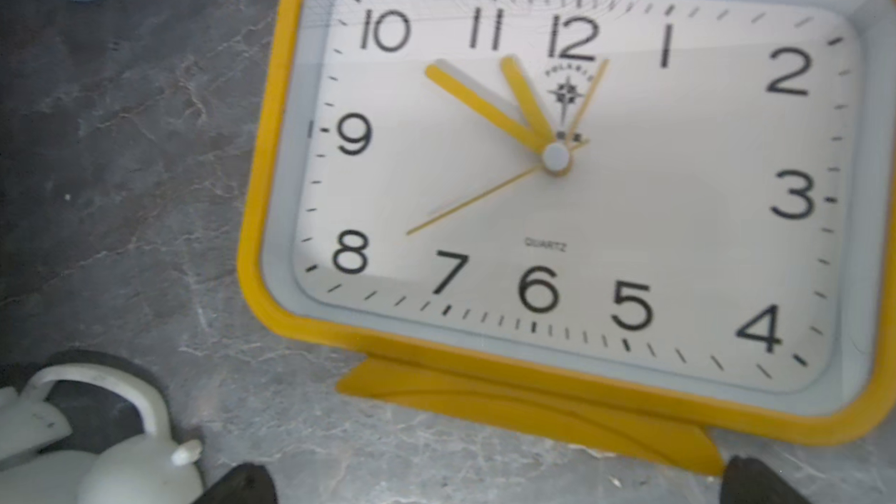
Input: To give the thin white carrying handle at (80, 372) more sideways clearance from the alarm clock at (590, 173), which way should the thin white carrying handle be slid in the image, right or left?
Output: Left.
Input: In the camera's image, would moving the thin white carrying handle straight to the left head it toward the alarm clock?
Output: No.
